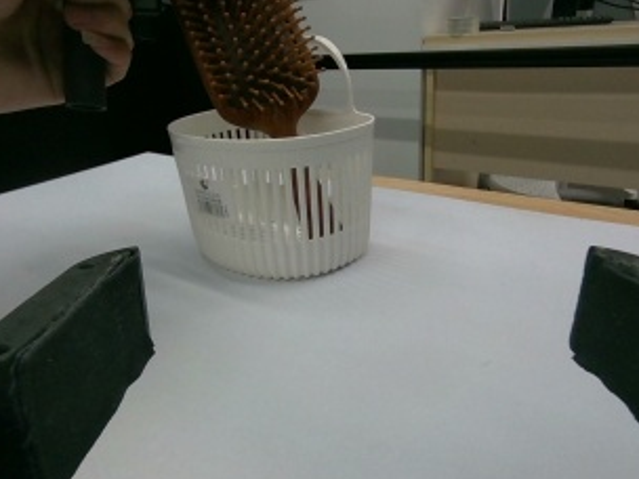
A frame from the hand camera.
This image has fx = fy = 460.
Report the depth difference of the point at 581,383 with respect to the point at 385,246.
-5.9 inches

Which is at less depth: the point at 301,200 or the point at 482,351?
the point at 482,351

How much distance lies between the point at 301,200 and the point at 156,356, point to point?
5.0 inches

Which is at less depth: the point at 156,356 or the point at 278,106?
the point at 156,356

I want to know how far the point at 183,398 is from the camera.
8.8 inches

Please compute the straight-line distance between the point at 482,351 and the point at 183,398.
6.0 inches

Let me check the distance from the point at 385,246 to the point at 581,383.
7.0 inches

